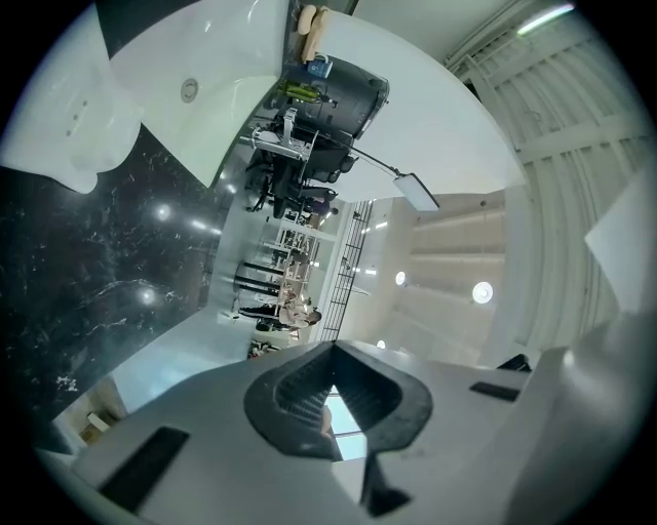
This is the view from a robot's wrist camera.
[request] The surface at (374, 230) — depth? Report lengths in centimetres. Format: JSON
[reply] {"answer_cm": 662.2}
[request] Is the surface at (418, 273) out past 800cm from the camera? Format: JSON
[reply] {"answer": false}
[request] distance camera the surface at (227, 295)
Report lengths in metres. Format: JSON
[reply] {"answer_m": 1.972}
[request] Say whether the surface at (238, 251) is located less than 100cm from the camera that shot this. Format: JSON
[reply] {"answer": false}
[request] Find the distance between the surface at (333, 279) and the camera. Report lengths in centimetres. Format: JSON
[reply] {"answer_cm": 642.7}
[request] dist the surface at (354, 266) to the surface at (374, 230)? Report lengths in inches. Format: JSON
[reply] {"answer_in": 71.8}
